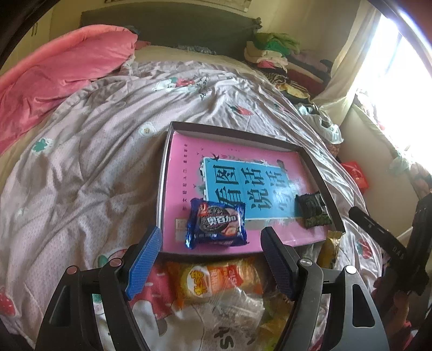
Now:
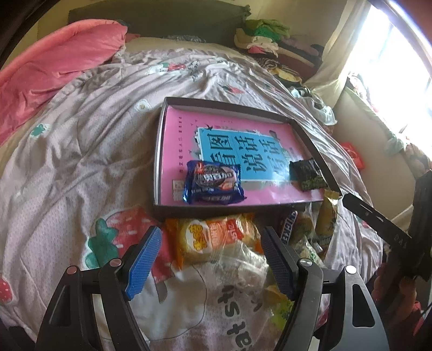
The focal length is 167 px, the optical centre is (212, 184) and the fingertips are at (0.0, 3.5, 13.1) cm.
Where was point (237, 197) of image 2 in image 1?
[240, 242]
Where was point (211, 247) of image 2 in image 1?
[211, 292]
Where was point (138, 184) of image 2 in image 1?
[140, 221]
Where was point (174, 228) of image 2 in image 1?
[175, 272]
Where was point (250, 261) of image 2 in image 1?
[247, 307]
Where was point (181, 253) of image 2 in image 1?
[182, 296]
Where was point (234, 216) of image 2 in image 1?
[235, 262]
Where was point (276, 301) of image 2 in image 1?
[268, 336]
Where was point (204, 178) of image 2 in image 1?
[208, 222]
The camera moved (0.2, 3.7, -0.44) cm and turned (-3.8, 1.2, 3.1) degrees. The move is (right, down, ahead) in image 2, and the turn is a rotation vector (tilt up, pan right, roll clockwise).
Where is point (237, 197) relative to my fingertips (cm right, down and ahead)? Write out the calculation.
Match in image 1: (240, 242)
Lens distortion: too large to triangulate
Depth ≈ 18.9 cm
Right of the camera = (x - centre x) · depth / focal length = (237 - 212) · 18.9 / 167 = 2.8 cm
Down from the camera = (y - centre y) · depth / focal length = (197 - 184) · 18.9 / 167 = 1.5 cm
From the fingertips = (right, down, depth) - fingertips = (2.8, 1.5, 18.9) - (0.0, 3.5, 13.1) = (2.8, -2.0, 5.8) cm
Between the fingers? no
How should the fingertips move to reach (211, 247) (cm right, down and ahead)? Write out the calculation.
Match in image 1: (211, 292)
Lens distortion: too large to triangulate
Depth ≈ 15.1 cm
Right of the camera ≈ -0.2 cm
Down from the camera ≈ 5.9 cm
From the fingertips = (right, down, depth) - fingertips = (-0.2, 5.9, 15.1) - (0.0, 3.5, 13.1) = (-0.2, 2.4, 2.0) cm
Between the fingers? no
